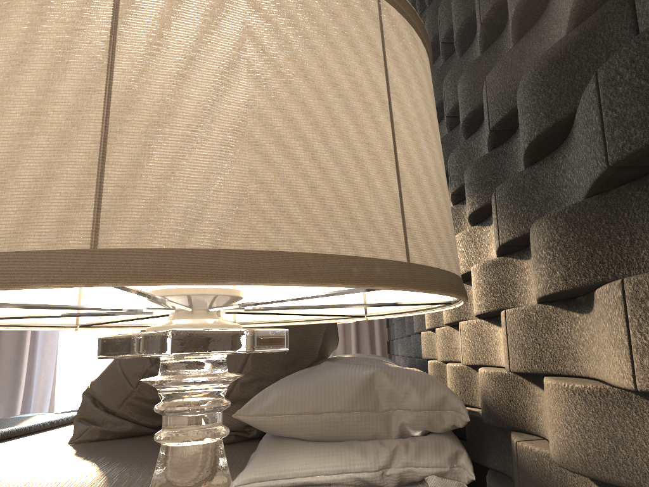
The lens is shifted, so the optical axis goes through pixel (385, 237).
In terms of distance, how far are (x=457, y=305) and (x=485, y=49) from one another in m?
0.72

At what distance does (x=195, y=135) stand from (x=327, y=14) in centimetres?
12

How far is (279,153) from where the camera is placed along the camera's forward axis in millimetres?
303

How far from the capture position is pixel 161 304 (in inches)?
18.2

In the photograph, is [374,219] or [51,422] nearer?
[374,219]

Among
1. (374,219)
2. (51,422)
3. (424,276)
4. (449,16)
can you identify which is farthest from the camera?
(51,422)

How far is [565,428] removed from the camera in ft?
2.08

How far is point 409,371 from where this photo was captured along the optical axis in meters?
1.23

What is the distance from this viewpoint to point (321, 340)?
5.47 feet

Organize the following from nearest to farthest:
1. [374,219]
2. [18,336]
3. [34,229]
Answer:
[34,229], [374,219], [18,336]

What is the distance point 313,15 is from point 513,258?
69cm

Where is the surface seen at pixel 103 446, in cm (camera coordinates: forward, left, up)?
(145, 74, -54)

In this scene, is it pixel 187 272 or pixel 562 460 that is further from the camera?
pixel 562 460

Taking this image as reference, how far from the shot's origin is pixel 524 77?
0.74 meters

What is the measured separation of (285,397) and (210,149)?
3.09 feet

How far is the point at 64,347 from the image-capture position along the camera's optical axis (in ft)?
13.3

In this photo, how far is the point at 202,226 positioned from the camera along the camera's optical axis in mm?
275

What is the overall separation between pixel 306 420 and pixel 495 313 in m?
0.44

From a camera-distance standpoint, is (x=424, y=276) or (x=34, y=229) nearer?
(x=34, y=229)

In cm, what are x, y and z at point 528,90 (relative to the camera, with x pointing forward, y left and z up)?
(72, -19, 19)

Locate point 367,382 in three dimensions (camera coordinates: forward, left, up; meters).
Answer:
(1.17, 0.04, -0.30)

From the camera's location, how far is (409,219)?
0.36 meters

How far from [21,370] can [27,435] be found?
2454 millimetres
